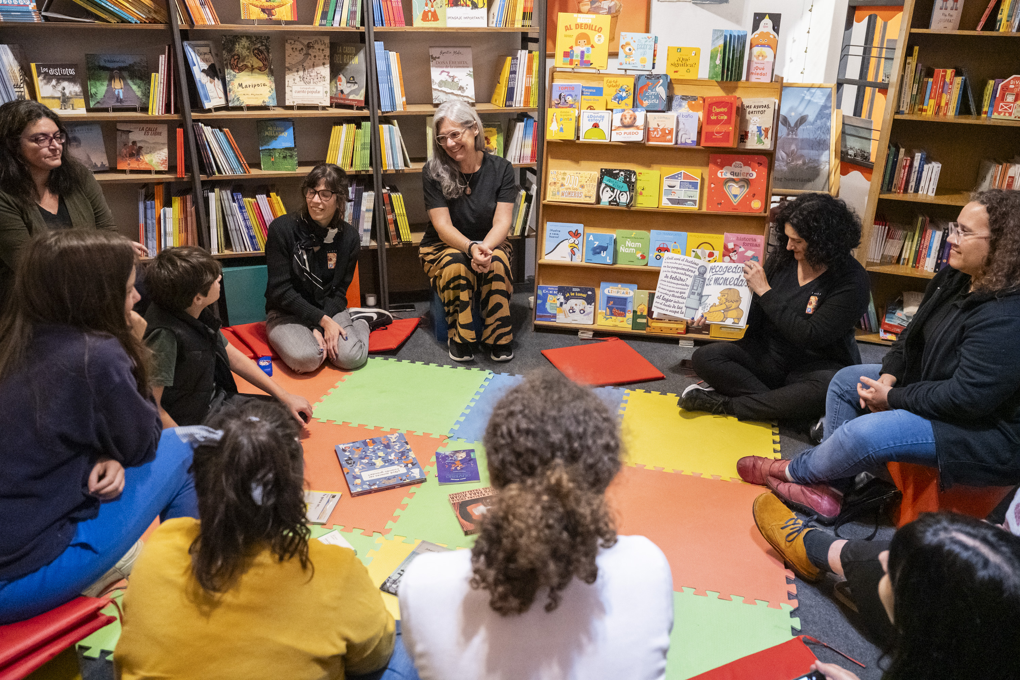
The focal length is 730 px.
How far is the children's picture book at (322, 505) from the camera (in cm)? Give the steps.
Edges: (304, 496), (341, 496)
Physical size ≈ 13.2 cm
Apparent size = 341 - 304 = 37 px
Distance = focal length * physical size / apparent size = 730 * 13.2 / 37 = 260.4 cm
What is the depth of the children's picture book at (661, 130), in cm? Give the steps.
Edges: (661, 112), (661, 145)
Physical size ≈ 16.9 cm
Apparent size = 145 - 112 = 33 px
Distance = focal length * physical size / apparent size = 730 * 16.9 / 33 = 373.8 cm
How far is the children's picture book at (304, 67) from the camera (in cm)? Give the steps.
Edges: (307, 36), (307, 105)
Physical size ≈ 38.1 cm
Apparent size = 105 - 36 = 69 px
Distance = focal length * physical size / apparent size = 730 * 38.1 / 69 = 403.1 cm
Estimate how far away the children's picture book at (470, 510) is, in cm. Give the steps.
Edges: (473, 489), (473, 534)
Physical size ≈ 16.0 cm
Apparent size = 534 - 489 = 45 px
Distance = focal length * physical size / apparent size = 730 * 16.0 / 45 = 259.6 cm
